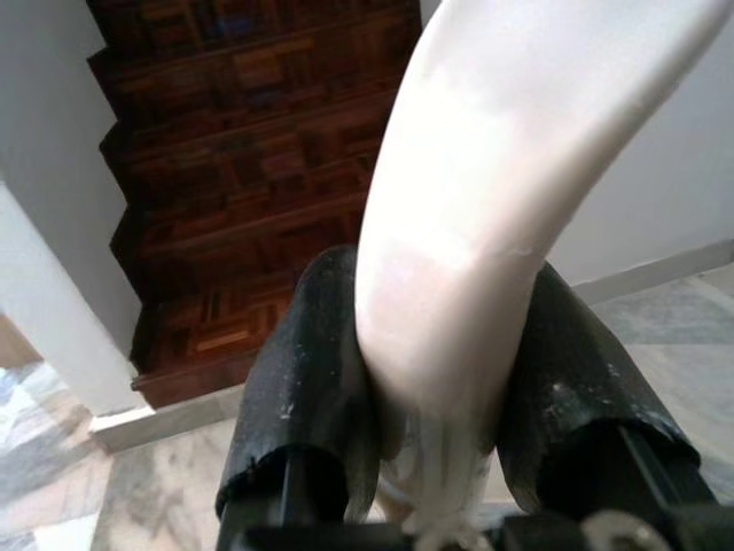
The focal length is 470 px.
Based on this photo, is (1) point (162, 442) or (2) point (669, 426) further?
(1) point (162, 442)

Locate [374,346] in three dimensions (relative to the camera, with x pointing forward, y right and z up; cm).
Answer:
(6.0, 0.1, -1.0)

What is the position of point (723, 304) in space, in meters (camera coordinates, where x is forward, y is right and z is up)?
(1.059, 0.818, -0.077)

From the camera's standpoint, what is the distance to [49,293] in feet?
2.802

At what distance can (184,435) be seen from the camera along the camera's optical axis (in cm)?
105.6

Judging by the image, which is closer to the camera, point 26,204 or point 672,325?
point 26,204

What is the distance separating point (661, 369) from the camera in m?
0.946

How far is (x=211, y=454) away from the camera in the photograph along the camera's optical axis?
0.998m

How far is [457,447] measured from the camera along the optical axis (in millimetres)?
65

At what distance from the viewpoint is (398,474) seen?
0.069 m

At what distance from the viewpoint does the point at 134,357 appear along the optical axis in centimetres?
98.3

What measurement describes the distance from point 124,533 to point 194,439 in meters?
0.213

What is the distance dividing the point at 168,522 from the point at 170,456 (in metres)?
0.161

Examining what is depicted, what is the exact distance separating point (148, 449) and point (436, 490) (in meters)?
1.161

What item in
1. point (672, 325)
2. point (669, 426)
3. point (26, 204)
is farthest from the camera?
point (672, 325)

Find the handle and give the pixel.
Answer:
(482, 207)

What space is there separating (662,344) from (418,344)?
1.142m

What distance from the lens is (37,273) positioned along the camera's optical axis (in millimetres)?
834
